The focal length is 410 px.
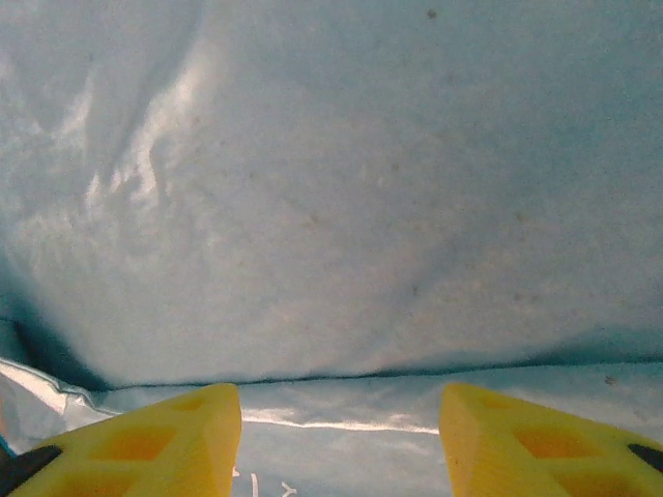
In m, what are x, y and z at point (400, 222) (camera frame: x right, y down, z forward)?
(0.024, -0.011, 0.147)

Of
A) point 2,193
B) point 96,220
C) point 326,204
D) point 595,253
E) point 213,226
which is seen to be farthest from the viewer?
point 2,193

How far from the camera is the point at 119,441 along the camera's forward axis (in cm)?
7.0

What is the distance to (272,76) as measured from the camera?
147 millimetres

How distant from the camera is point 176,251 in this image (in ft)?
0.701

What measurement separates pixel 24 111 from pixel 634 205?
290 mm

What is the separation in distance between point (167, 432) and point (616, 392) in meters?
0.142

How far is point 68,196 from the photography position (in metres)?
0.241

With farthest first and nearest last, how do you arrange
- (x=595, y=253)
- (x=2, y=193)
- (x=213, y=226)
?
(x=2, y=193), (x=213, y=226), (x=595, y=253)

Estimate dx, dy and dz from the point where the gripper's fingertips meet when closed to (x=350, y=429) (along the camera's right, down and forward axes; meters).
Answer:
(0.008, 0.056, 0.115)

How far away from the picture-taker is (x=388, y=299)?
0.164m

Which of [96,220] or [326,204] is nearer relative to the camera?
[326,204]

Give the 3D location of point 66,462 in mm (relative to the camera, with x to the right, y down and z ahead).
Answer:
(-41, 32, 61)

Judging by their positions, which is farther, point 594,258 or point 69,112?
point 69,112

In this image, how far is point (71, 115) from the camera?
8.20 inches

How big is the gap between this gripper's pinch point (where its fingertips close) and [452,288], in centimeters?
7.3

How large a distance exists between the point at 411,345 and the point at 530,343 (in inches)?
1.79

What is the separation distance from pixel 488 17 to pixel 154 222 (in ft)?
0.581

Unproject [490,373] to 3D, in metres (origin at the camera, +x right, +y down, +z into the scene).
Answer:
(0.060, 0.046, 0.154)

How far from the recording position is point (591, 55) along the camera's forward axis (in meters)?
0.103

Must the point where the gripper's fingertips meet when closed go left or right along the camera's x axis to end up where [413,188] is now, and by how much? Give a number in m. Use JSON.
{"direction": "right", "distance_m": 0.026}

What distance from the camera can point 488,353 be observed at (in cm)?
15.3

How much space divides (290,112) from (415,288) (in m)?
0.081

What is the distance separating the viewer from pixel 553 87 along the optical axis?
0.360ft

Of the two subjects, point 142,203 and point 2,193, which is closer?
point 142,203

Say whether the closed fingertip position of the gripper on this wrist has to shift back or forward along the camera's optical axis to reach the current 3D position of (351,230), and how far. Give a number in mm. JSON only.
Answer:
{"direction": "forward", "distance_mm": 66}

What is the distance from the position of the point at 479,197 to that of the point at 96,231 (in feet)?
0.720
